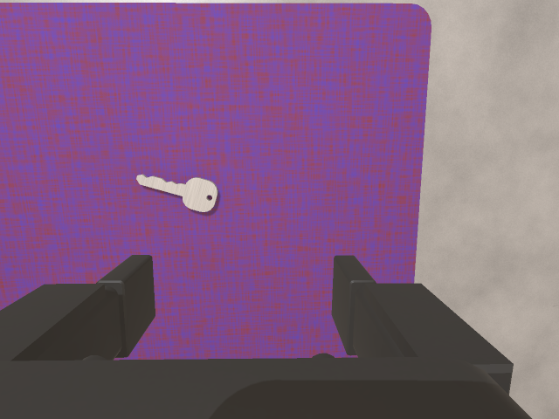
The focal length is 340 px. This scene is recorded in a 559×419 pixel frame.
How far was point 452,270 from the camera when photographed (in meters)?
0.26

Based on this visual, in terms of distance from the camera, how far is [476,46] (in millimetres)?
228

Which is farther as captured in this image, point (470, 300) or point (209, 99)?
point (470, 300)

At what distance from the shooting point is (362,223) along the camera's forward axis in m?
0.25

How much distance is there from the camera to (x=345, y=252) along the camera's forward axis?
25.2 cm

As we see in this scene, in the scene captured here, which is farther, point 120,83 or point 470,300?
point 470,300

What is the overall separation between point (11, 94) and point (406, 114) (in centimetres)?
26.2

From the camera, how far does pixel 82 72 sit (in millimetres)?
219

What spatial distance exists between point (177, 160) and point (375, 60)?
5.87 inches

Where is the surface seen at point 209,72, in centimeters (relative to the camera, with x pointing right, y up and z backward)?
(-4.6, 9.0, -22.3)

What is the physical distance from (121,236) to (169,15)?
0.496 feet

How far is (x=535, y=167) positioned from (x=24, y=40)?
357mm

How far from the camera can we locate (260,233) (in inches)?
9.69

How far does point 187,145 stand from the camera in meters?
0.23

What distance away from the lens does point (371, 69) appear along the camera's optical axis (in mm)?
227

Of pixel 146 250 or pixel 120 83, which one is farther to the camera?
pixel 146 250

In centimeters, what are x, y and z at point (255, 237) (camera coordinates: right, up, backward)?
(-1.7, -2.1, -24.7)
